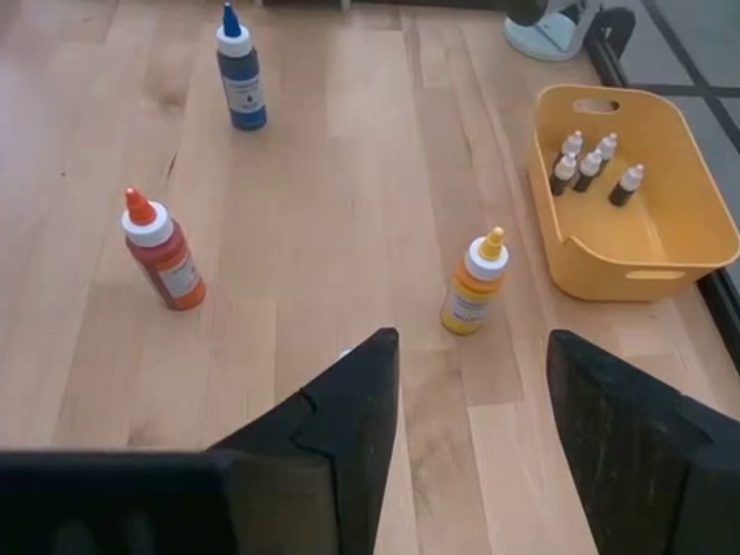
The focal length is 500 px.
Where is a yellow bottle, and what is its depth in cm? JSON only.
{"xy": [477, 282], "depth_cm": 34.4}
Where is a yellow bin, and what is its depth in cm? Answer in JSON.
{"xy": [685, 238], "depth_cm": 45.1}
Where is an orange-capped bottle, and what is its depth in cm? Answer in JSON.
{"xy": [154, 236], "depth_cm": 31.5}
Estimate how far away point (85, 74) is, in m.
0.505
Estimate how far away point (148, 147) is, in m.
0.466
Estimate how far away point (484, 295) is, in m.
0.356
